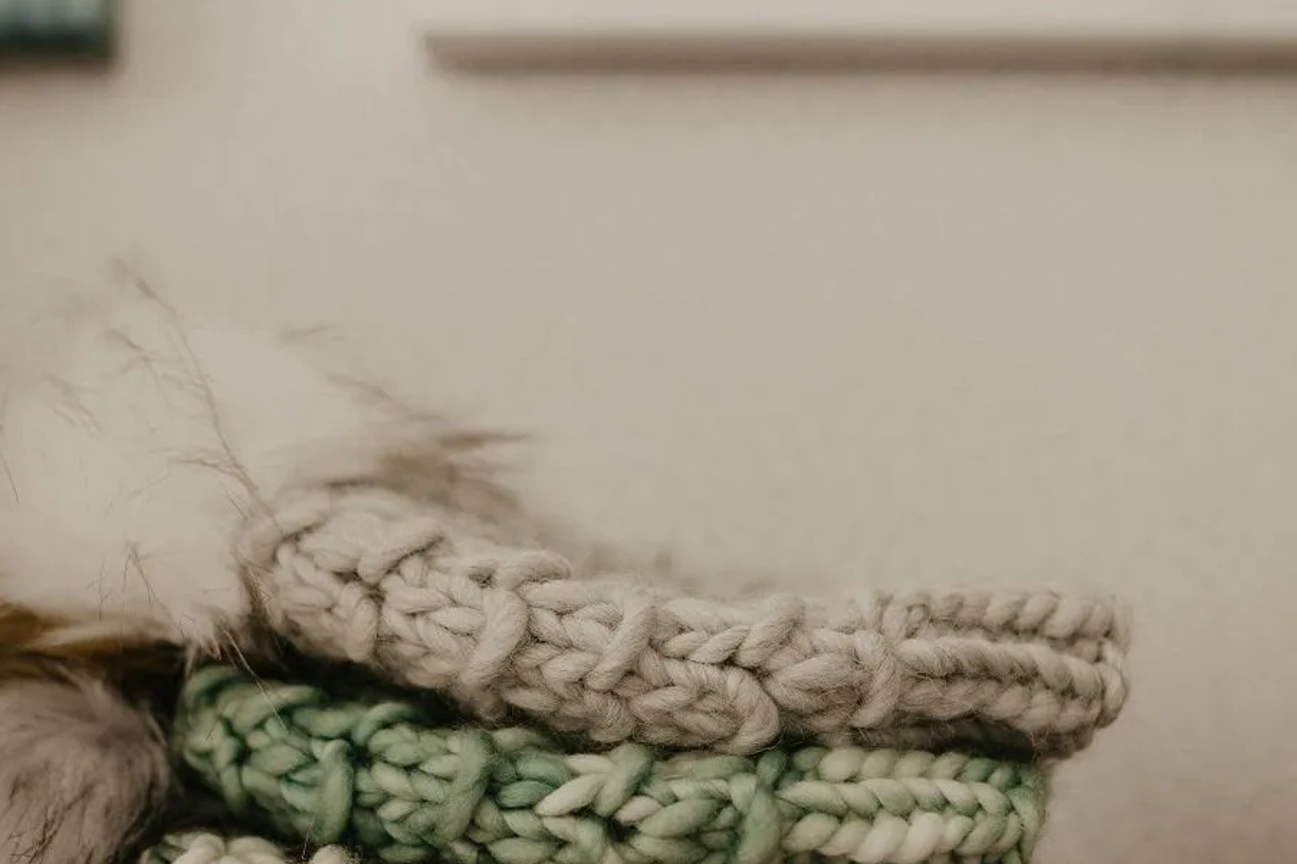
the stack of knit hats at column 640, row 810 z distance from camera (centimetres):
48
